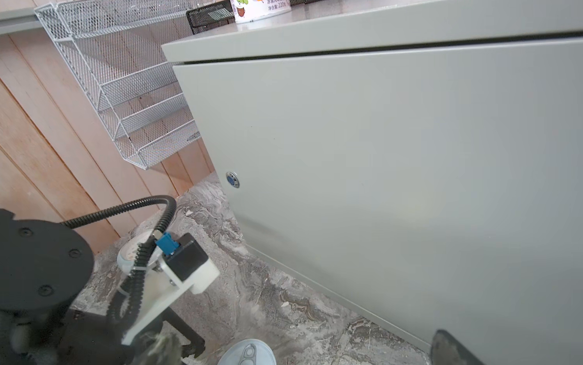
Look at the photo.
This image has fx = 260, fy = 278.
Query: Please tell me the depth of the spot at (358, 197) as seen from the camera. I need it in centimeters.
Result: 25.2 cm
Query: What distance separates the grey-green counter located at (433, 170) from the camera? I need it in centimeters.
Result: 19.0 cm
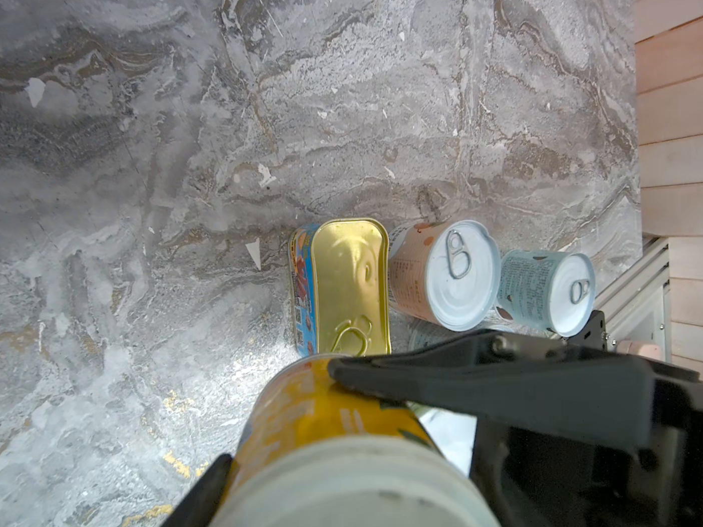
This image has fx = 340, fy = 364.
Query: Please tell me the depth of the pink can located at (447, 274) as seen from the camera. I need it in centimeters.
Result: 23.5 cm
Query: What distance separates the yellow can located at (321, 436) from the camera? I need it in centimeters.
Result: 6.9 cm
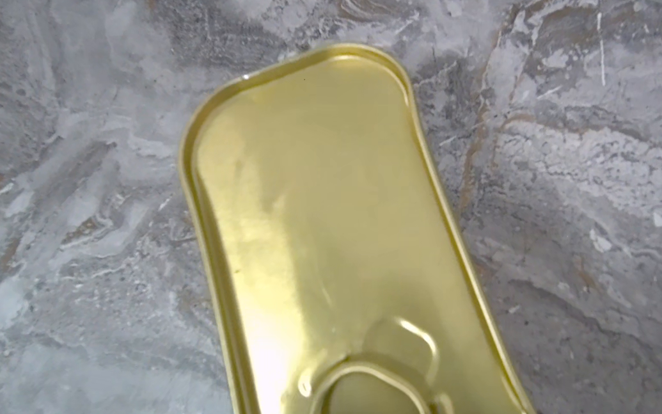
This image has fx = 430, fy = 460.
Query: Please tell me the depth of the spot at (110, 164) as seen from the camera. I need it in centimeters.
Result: 16.6 cm
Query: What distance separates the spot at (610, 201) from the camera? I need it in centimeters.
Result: 12.4 cm
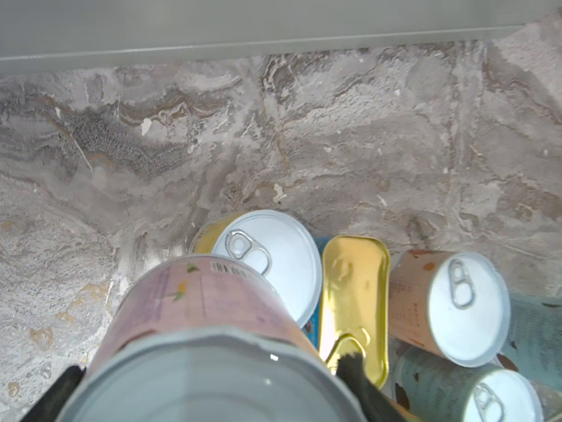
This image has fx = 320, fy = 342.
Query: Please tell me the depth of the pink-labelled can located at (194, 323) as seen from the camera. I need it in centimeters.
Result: 6.7 cm
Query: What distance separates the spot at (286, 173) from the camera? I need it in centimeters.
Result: 27.5 cm
